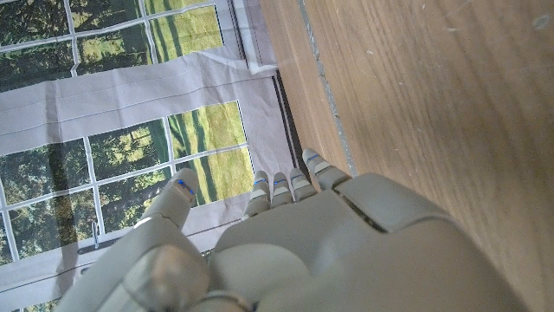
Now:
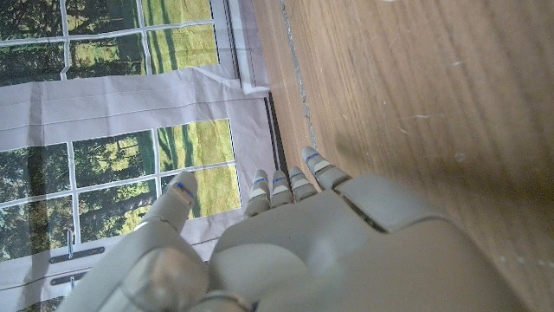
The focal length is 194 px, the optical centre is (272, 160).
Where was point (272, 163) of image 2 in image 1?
[284, 142]
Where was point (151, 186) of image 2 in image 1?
[167, 174]
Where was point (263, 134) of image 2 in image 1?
[274, 114]
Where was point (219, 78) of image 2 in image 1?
[224, 60]
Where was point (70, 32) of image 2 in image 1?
[76, 29]
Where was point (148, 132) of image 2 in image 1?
[159, 120]
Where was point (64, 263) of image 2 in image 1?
[91, 253]
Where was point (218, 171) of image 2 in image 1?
[231, 154]
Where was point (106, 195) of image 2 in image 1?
[124, 186]
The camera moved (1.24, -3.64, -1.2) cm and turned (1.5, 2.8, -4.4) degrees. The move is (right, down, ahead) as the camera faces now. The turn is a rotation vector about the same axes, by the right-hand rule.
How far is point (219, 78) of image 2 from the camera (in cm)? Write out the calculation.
In image 1: (224, 60)
Lens distortion: small, but non-square pixels can throw off triangulation
Depth ≈ 54.6 cm
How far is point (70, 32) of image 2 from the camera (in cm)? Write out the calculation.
In image 1: (76, 29)
Lens distortion: small, but non-square pixels can throw off triangulation
Depth ≈ 52.2 cm
